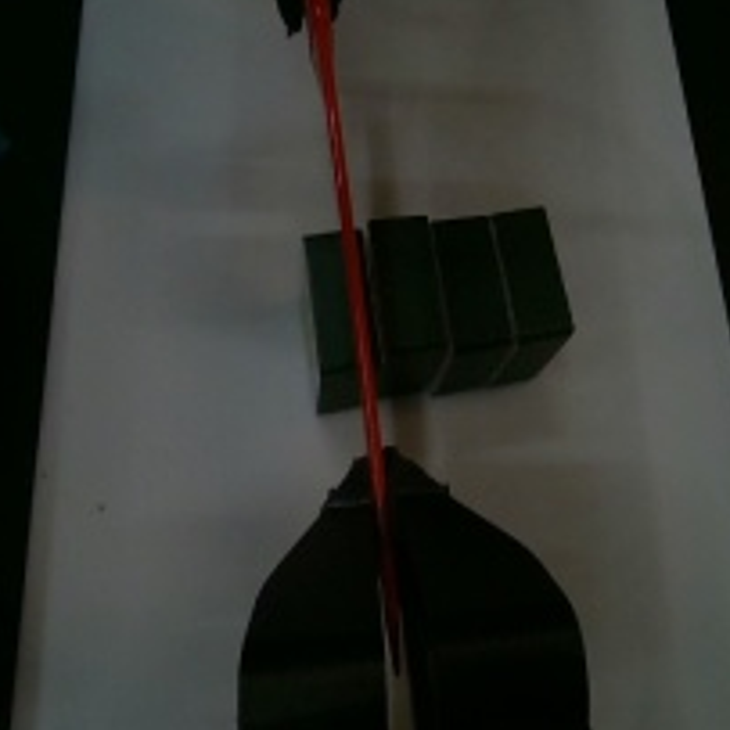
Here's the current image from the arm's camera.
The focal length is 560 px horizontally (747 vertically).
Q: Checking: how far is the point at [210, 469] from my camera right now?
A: Looks like 7.1 in.
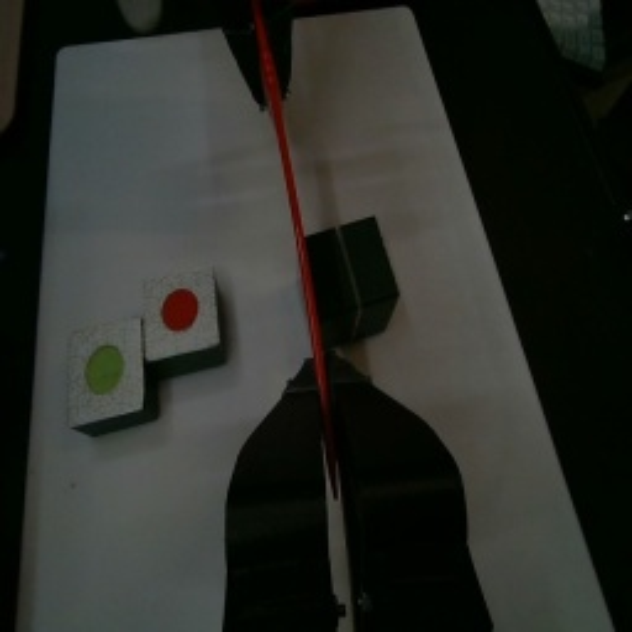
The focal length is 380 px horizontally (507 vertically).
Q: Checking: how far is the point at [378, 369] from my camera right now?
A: Looks like 7.4 in.
